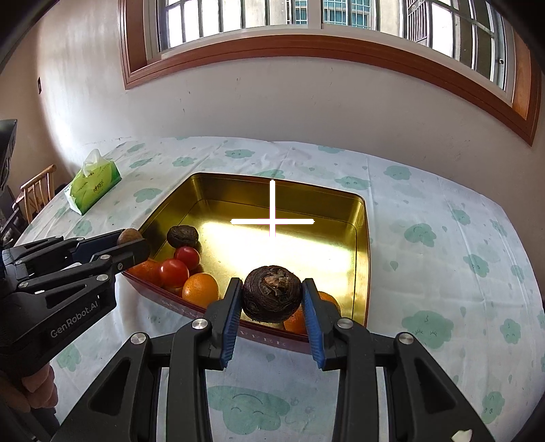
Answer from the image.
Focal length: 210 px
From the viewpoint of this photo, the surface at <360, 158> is 406 millimeters away.
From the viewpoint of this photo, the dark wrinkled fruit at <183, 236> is 225 millimeters away.
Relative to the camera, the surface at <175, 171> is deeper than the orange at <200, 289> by 221 millimeters.
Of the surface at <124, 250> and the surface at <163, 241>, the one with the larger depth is the surface at <163, 241>.
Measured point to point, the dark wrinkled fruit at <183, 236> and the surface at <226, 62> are 563 millimeters apart.
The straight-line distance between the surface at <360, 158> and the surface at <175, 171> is 394 millimeters.
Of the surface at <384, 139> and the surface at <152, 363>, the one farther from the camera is the surface at <384, 139>.
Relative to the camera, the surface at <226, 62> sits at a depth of 463 millimeters.
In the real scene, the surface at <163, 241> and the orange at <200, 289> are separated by 115 millimeters, point to point.
